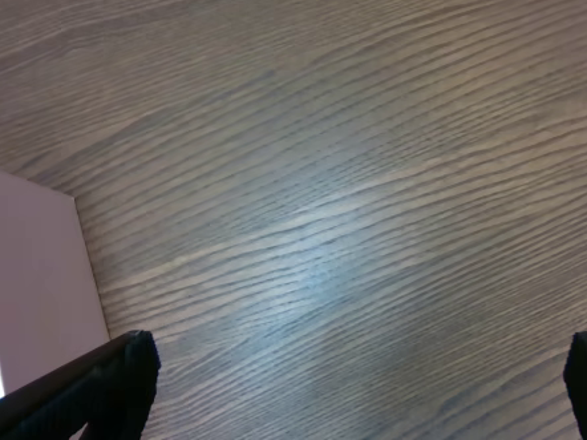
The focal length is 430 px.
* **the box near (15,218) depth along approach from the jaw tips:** 15.5 centimetres.
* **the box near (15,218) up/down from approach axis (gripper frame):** Down 4.6 centimetres.
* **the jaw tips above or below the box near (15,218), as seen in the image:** Below.
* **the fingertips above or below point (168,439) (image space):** Above.
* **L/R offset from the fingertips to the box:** Left 20.5 centimetres.
